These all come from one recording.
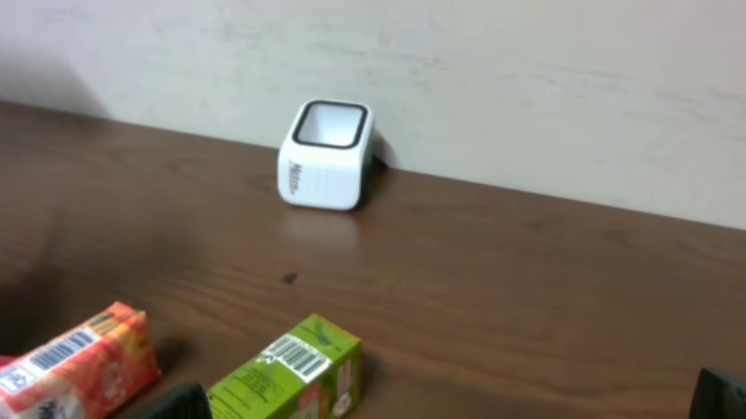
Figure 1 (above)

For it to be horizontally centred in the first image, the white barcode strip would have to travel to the right.
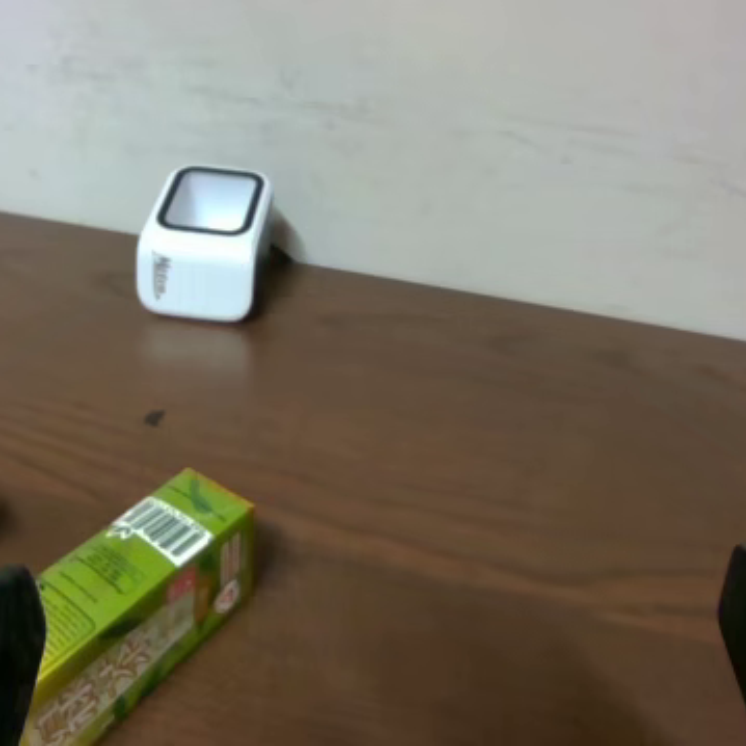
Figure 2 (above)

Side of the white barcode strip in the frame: left.
